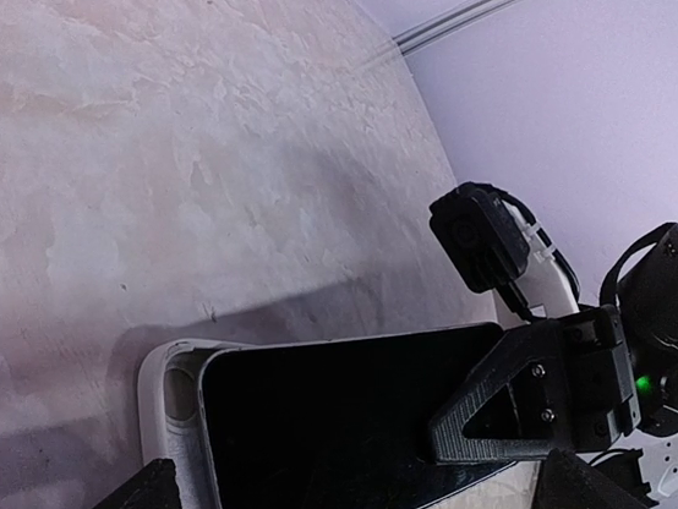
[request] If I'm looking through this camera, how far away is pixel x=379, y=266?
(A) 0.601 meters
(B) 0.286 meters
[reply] (B)
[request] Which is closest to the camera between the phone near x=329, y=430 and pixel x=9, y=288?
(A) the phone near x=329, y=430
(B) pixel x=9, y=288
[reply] (B)
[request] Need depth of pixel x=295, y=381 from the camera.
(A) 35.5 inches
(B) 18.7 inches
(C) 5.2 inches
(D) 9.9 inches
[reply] (C)
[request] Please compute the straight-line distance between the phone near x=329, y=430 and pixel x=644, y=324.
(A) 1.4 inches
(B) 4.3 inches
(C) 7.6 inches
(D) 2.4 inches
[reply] (C)
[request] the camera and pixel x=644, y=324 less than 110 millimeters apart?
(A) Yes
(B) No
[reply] (B)
